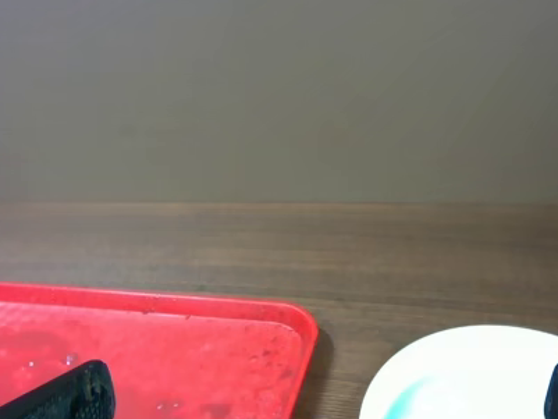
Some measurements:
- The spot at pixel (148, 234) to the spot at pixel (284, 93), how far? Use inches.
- 10.2 inches.
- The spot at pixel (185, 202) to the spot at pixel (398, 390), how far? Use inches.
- 19.5 inches.
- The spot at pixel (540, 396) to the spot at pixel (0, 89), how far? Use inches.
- 31.6 inches.
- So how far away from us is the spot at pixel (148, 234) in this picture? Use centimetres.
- 62.3 centimetres.
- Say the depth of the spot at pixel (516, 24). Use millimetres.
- 482 millimetres.
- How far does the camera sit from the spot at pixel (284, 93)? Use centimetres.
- 60.0 centimetres.
